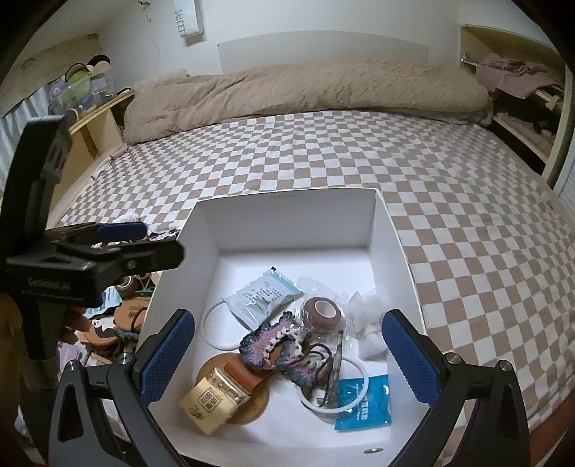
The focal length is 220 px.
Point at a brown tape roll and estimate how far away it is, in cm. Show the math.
Pixel: (322, 313)
Edge pixels: (304, 315), (341, 314)
Size in pixels = sqrt((341 - 304)^2 + (315 - 314)^2) = 37 px
Real size ≈ 4.5 cm
Depth = focal length * real size / size in pixels = 220 * 4.5 / 37 = 26.8 cm
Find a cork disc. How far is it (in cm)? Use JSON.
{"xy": [252, 409], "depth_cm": 20.6}
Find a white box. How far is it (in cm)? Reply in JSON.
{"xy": [336, 237], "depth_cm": 34.2}
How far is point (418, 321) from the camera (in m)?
0.158
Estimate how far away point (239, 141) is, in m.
0.693
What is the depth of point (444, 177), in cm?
45.7
